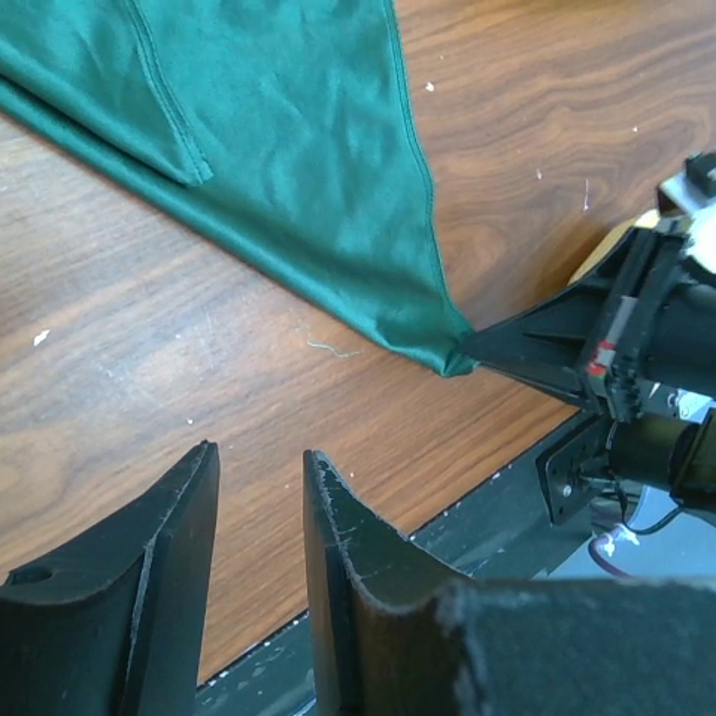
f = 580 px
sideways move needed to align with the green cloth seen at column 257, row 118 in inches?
0.3 in to the left

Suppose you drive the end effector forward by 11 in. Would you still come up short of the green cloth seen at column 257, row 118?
no

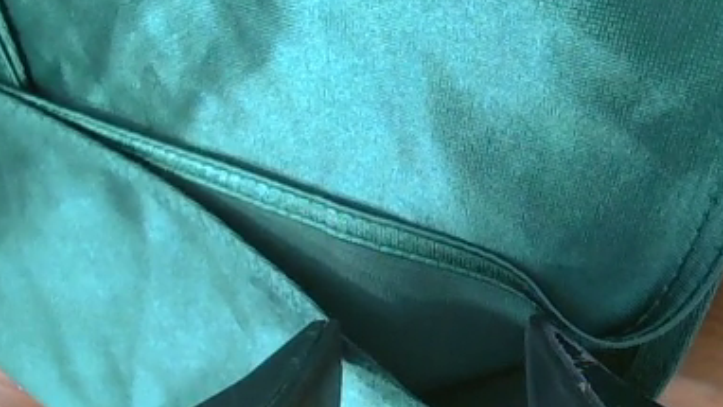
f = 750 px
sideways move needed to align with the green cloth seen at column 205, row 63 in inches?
1.8 in to the left

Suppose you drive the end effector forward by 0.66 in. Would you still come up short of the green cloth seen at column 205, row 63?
yes

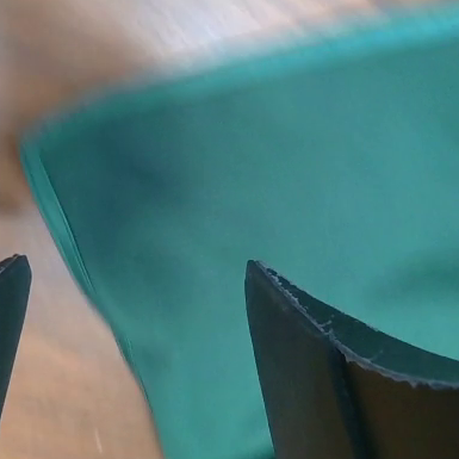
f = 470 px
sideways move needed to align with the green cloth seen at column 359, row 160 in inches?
3.5 in to the right

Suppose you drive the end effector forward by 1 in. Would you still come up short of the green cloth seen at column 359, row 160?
yes

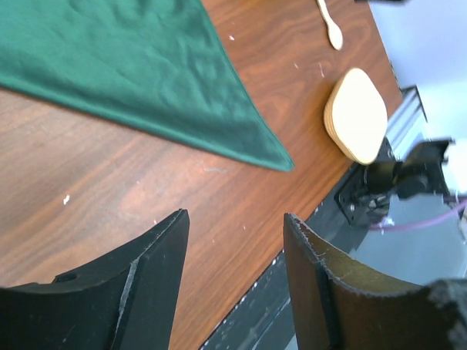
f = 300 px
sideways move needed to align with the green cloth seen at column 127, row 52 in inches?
4.8 in to the left

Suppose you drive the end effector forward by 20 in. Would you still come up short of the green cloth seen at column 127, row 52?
no

